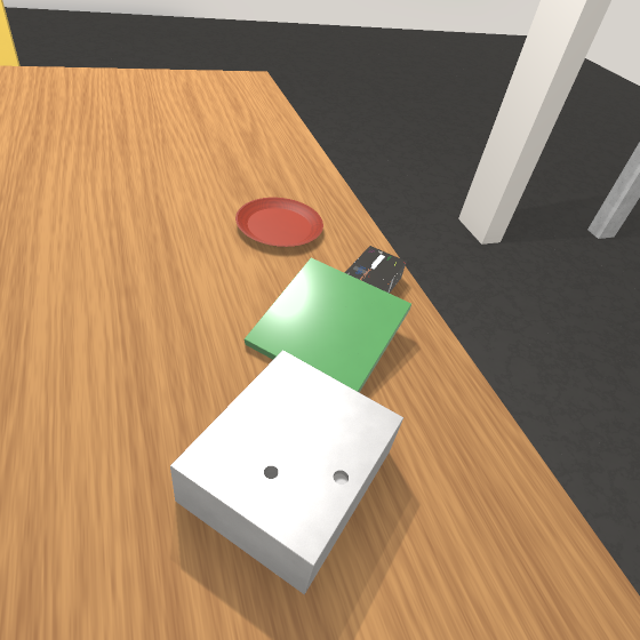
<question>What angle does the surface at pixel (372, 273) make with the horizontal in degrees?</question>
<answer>About 0°</answer>
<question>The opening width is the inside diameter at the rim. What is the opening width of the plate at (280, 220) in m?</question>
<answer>About 0.13m</answer>
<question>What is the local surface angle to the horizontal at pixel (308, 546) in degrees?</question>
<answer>About 0°</answer>
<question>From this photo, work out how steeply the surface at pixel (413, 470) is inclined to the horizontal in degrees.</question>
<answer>About 0°</answer>
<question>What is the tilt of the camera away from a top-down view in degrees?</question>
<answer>About 47°</answer>
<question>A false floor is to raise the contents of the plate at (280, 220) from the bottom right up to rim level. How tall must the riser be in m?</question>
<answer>About 0.01m</answer>
